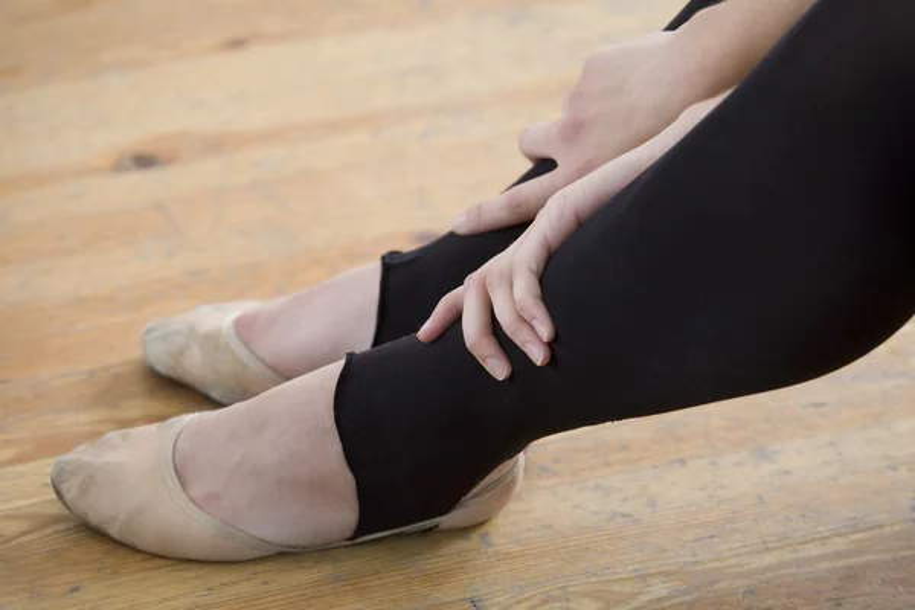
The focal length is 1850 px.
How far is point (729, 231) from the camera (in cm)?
76.1
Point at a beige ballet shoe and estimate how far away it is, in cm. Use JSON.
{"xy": [179, 525], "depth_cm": 93.5}
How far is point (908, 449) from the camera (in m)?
1.02
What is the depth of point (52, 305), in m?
1.17
